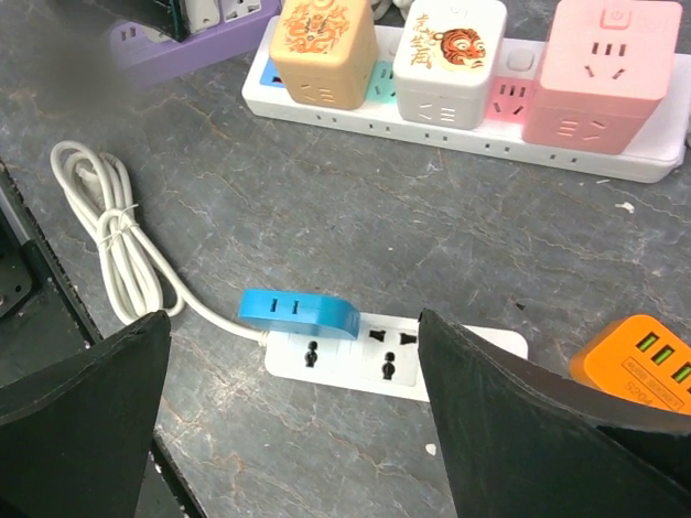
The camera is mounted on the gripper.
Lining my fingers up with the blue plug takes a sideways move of 0.010 m to the right.
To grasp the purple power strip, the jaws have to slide left.
